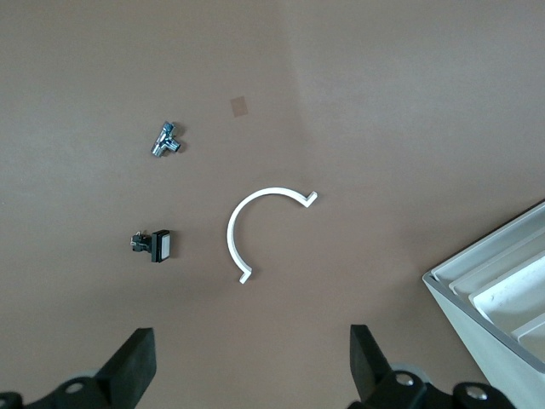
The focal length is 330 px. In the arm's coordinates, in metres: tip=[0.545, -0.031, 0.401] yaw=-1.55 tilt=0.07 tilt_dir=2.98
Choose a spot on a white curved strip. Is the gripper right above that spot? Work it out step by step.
White curved strip: at (271, 191)
Going straight down, the gripper lands at: (272, 207)
Offset right in the picture ≈ -0.001 m
Offset up in the picture ≈ 0.028 m
Picture right, in the arm's axes = (cos(yaw), sin(yaw)) = (cos(-1.55), sin(-1.55)) = (0.021, -1.000)
Picture up, in the arm's axes = (-sin(yaw), cos(yaw)) = (1.000, 0.021)
Move = offset right * picture right + offset up * picture up = -0.001 * (0.021, -1.000) + 0.028 * (1.000, 0.021) = (0.028, 0.002) m
Goal = tip + move = (0.545, -0.031) + (0.028, 0.002) = (0.573, -0.029) m
Length of the move = sqrt(0.028^2 + 0.002^2) = 0.028 m
Lined up (within 0.02 m)? 0.028 >= 0.02, so no
